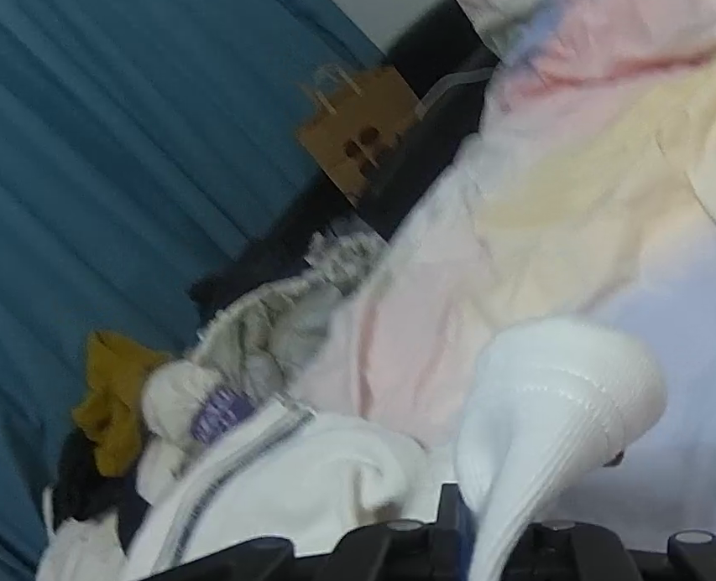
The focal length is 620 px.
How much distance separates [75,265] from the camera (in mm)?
1462

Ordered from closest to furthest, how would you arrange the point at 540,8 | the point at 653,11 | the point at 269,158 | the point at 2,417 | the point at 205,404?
the point at 653,11
the point at 540,8
the point at 205,404
the point at 2,417
the point at 269,158

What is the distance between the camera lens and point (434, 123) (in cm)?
103.3

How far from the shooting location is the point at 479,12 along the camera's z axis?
904 mm

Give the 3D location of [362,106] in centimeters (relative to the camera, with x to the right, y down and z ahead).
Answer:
(0.0, -44.7, 147.4)

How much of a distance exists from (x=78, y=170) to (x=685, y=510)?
158.6cm

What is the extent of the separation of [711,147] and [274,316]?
2.938 feet

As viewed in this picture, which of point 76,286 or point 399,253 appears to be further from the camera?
point 76,286

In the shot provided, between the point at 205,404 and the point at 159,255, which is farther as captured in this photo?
the point at 159,255

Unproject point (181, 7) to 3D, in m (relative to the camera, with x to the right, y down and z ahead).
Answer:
(-0.532, -0.815, 1.625)

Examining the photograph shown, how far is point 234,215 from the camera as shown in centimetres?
164.1

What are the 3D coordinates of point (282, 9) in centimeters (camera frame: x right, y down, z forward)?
(-25.4, -84.6, 175.0)

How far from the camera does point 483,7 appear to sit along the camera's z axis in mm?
887

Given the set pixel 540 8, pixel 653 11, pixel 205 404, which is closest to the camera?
pixel 653 11

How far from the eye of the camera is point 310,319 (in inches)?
43.42

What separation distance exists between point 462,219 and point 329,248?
2.936 feet

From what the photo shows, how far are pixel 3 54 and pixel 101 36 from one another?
281 mm

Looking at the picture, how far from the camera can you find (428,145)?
40.27 inches

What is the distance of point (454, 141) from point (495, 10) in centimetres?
24.5

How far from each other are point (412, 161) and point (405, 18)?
0.910m

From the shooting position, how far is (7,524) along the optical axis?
4.239ft

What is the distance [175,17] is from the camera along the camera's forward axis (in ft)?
5.293

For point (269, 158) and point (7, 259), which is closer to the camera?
point (7, 259)
